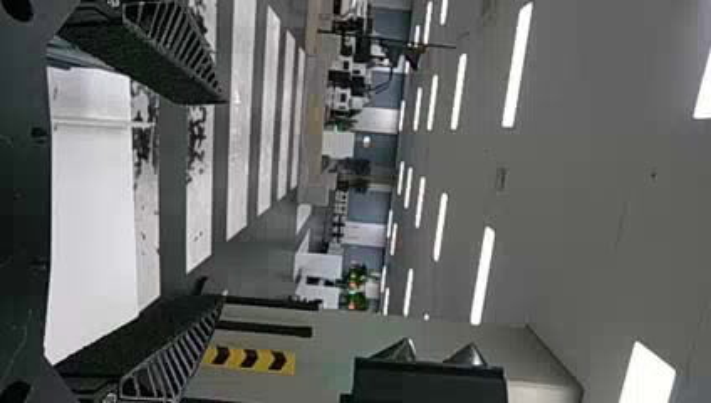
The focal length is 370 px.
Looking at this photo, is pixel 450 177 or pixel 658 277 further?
pixel 450 177

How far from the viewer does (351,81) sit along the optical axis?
9185 millimetres

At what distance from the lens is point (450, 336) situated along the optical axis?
2.885 meters

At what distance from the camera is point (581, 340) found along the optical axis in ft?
7.951

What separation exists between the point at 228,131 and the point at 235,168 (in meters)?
0.369

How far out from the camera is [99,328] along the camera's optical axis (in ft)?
1.738

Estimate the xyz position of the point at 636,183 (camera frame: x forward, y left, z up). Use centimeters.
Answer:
(208.0, -162.0, 9.2)

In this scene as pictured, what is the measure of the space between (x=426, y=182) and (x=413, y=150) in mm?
2492

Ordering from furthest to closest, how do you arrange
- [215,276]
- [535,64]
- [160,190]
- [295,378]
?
[535,64] → [215,276] → [295,378] → [160,190]

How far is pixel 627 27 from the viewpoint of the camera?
7.449 ft

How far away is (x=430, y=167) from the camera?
8.037 metres

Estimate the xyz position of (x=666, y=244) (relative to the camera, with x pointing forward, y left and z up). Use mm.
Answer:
(1842, -1590, -228)

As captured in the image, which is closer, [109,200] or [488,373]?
[109,200]

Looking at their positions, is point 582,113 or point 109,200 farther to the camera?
point 582,113

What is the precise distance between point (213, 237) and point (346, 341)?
1309 mm

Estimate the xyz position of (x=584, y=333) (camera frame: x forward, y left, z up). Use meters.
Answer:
(2.404, -1.525, -0.891)

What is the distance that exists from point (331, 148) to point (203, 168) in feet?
20.678

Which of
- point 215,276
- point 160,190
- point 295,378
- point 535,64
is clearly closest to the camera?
point 160,190

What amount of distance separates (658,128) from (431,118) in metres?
6.579

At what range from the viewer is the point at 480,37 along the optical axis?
5.304 meters

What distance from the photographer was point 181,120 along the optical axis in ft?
7.241

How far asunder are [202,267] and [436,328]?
1.928m

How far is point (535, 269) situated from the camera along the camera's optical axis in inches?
122.64
